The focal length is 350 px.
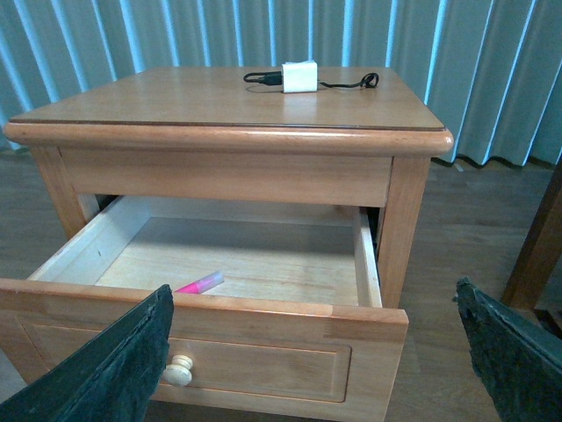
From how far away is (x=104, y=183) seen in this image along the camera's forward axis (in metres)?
0.42

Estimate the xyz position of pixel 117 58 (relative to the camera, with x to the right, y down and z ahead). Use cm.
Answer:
(-67.1, -64.1, 141.7)

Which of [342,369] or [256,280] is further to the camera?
[256,280]

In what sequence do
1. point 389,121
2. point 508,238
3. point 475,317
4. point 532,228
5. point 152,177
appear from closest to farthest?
1. point 475,317
2. point 389,121
3. point 152,177
4. point 532,228
5. point 508,238

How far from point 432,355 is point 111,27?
155.0 cm

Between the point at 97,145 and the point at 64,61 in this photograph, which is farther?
the point at 64,61

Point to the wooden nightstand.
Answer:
[229, 100]

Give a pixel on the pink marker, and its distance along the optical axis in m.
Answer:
(199, 283), 0.436 m

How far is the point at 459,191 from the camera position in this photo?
1.27 meters

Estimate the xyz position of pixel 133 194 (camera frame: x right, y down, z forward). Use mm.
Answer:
(-180, -25, 425)

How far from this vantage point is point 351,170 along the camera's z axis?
37.0 cm

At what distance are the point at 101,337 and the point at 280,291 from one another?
1.200 ft

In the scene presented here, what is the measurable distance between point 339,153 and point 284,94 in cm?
16.6

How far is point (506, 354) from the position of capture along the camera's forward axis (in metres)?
0.08

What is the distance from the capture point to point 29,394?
0.06 metres

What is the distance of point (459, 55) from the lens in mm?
1239

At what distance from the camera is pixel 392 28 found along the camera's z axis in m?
1.25

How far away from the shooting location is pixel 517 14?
1144 millimetres

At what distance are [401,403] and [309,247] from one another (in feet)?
1.15
